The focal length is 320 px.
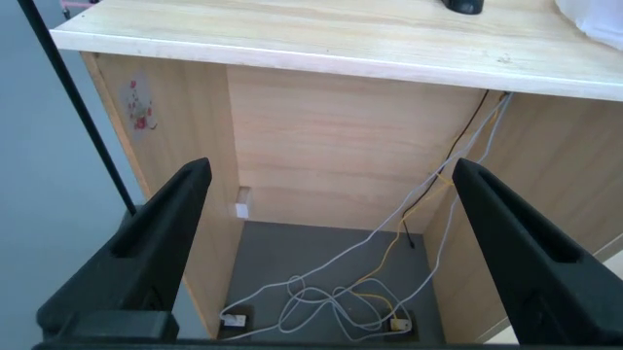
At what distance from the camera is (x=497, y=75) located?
1.014ft

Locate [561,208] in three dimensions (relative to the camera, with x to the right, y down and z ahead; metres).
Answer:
(0.534, 0.058, 0.689)

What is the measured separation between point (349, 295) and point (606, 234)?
793 millimetres

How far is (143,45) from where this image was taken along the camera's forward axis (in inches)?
12.00

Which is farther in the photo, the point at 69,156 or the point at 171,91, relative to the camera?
the point at 69,156

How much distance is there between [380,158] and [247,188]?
498mm

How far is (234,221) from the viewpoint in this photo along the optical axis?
115.6 centimetres

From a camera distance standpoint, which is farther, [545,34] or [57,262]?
[57,262]

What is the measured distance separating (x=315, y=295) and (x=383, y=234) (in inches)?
15.19

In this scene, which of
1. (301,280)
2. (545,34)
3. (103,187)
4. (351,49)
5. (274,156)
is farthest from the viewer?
(103,187)

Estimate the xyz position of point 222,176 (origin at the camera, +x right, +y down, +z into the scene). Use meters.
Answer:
(-0.261, -0.014, 0.937)

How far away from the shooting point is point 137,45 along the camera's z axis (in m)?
0.305

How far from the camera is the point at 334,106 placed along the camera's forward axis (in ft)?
3.121

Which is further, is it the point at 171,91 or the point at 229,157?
the point at 229,157

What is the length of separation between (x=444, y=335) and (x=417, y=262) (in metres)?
0.277

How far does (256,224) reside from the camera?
1.362 m

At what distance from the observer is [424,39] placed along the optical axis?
1.174 ft

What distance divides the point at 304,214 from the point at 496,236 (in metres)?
1.229

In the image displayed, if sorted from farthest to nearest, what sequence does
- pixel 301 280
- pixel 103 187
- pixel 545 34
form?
1. pixel 103 187
2. pixel 301 280
3. pixel 545 34

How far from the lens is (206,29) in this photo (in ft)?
1.077

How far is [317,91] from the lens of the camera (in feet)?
3.013

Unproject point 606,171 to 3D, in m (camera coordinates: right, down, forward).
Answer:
(0.549, -0.019, 0.601)

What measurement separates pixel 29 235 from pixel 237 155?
0.830 meters
